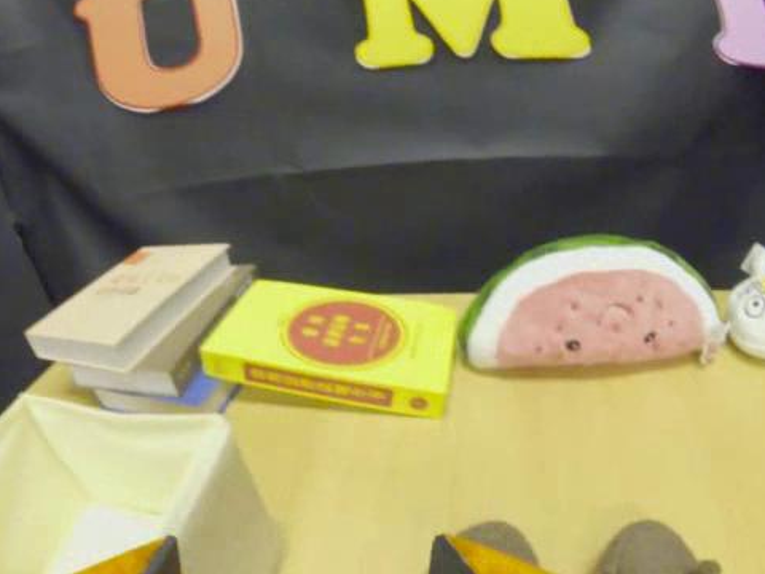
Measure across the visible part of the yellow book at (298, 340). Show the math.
Real size ≈ 27.0 cm
Edge pixels: (213, 328), (455, 363)
Size in pixels = √((455 − 213)² + (363 − 328)²) = 245 px
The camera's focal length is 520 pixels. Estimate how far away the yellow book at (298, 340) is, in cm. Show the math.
Depth = focal length × real size / size in pixels = 520 × 27.0 / 245 = 57.3 cm
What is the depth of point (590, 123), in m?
0.656
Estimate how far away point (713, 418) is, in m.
0.399
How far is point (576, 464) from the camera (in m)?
0.404
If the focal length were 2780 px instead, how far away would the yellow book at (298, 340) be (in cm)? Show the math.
Depth = focal length × real size / size in pixels = 2780 × 27.0 / 245 = 306.4 cm
